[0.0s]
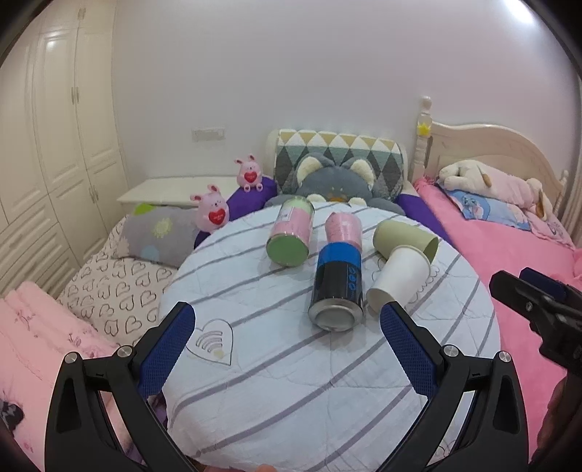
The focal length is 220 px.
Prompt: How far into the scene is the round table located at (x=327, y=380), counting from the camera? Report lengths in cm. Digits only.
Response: 20.2

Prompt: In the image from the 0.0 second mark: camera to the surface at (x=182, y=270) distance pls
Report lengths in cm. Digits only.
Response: 34.6

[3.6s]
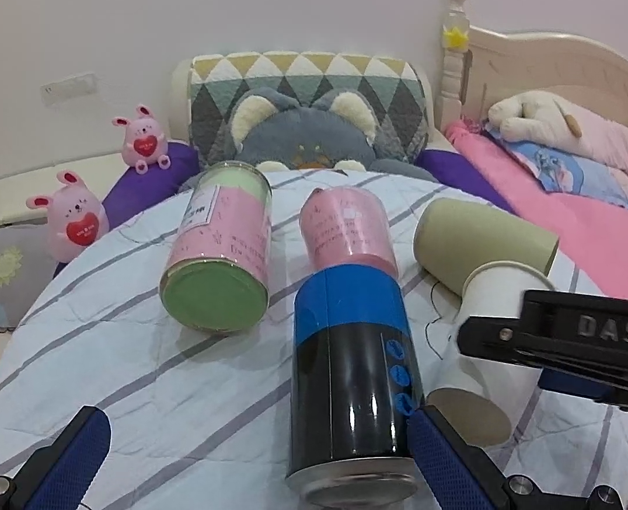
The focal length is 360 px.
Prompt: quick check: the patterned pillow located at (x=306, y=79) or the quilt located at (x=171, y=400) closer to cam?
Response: quilt

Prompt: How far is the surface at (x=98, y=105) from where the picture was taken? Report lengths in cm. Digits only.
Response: 103.0

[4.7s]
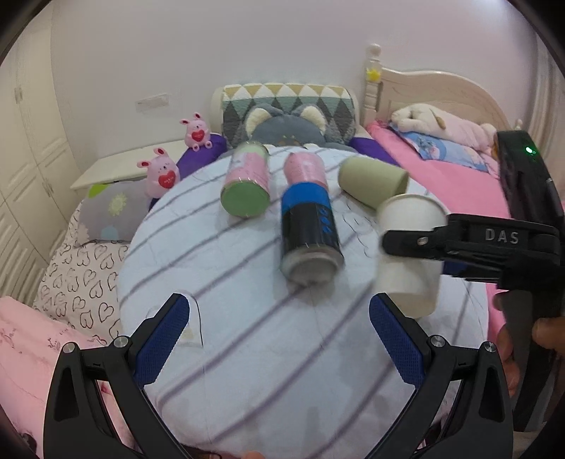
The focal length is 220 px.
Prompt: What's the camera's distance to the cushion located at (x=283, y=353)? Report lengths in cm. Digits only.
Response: 17.5

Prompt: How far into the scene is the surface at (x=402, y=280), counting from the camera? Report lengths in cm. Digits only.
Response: 13.4

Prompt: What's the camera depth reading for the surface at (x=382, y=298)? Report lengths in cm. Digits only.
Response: 9.6

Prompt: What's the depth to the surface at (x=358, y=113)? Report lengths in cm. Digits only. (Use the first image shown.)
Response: 104.2

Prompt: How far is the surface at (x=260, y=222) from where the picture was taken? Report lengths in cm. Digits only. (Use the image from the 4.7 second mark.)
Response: 29.7

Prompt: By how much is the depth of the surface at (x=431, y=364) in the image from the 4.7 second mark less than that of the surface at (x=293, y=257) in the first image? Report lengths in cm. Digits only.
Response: 29.3

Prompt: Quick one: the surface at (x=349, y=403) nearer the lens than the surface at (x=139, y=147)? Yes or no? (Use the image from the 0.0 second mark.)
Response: Yes.

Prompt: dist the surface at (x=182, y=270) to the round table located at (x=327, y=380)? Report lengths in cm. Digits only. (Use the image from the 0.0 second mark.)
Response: 27.9

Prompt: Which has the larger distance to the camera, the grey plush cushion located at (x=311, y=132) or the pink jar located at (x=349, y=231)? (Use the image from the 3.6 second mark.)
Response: grey plush cushion

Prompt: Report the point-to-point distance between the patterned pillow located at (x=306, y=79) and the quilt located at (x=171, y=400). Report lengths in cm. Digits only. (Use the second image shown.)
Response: 93.2

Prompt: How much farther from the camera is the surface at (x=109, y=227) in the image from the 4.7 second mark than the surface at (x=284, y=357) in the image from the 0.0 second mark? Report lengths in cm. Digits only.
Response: 58.3

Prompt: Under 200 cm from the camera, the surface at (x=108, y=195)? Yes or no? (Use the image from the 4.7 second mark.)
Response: Yes.

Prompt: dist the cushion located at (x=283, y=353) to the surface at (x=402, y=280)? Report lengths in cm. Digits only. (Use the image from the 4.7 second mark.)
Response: 12.0

